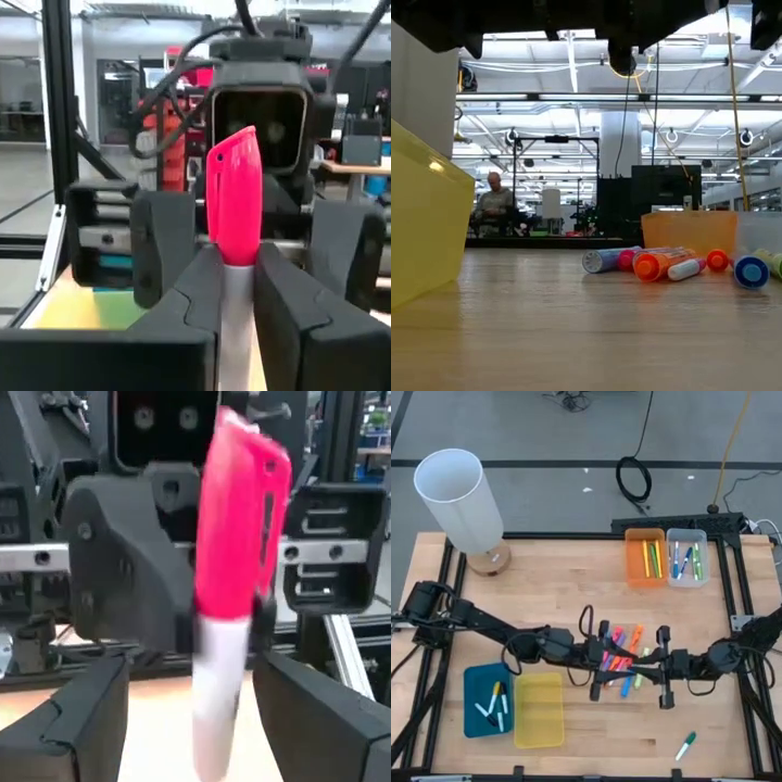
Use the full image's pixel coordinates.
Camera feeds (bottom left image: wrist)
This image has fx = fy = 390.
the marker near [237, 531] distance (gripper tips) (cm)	5
